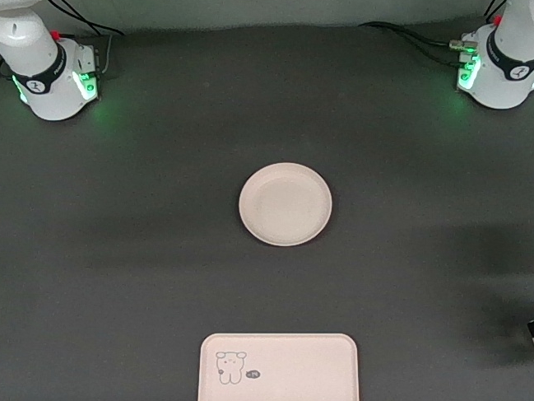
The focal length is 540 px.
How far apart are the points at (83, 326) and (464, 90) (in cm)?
99.3
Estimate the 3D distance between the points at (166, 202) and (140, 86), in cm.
32.7
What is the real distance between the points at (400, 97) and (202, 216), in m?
0.539
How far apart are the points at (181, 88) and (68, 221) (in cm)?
41.5
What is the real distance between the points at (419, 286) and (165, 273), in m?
0.522
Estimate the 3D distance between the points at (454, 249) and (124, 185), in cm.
72.8
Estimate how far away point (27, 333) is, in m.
1.088
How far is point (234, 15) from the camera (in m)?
1.325
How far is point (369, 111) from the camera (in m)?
1.239
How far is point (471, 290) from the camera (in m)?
1.078
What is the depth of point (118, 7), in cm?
131.4
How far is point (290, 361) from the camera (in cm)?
104.4
